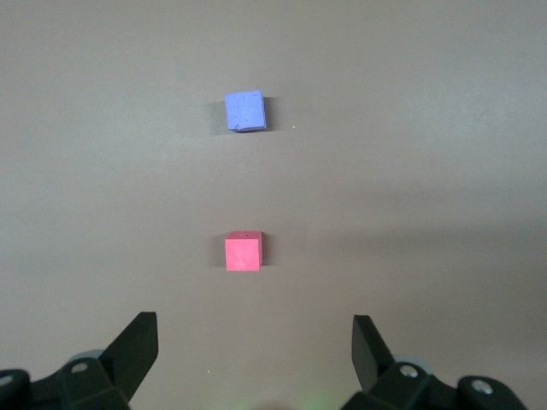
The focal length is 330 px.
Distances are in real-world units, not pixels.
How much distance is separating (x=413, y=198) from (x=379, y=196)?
6.3 cm

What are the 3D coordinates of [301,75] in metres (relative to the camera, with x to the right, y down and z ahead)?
(0.045, -0.239, 0.594)

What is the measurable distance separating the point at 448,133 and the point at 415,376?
59.7 cm

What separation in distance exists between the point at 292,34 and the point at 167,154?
0.315 meters

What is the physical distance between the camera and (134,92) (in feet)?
2.000

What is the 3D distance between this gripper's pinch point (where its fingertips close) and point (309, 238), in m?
0.483

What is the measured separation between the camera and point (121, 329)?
689 mm

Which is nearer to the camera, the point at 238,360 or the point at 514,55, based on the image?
the point at 514,55

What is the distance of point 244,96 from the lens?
0.549 metres

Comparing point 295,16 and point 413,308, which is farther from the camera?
point 413,308

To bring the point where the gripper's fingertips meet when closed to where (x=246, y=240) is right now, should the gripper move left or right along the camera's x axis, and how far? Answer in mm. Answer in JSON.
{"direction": "left", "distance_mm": 42}

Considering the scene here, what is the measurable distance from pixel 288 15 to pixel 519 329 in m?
0.744

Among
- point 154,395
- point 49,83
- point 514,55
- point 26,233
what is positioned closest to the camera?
point 514,55

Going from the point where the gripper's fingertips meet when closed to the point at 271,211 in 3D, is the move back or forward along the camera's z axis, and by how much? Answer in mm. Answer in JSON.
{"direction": "forward", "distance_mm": 471}

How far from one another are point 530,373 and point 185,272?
72.6cm

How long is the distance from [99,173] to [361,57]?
53.6cm

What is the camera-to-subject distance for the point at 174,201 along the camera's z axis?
0.640 m

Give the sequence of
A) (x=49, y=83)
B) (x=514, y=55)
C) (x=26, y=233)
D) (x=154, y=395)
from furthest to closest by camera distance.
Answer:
(x=154, y=395) → (x=26, y=233) → (x=49, y=83) → (x=514, y=55)

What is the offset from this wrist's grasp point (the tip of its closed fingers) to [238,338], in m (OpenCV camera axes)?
(-0.068, 0.206, 0.518)

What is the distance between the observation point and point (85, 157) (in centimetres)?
63.3

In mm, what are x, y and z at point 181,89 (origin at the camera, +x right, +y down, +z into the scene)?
(-174, -219, 606)

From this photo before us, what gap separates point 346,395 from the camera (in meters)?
0.692

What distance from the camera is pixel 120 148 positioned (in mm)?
627

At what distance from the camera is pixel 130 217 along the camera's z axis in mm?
649

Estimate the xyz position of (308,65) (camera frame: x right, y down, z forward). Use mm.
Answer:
(57, -257, 590)

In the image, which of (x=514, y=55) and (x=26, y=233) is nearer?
(x=514, y=55)

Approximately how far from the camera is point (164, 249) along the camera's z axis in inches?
25.87
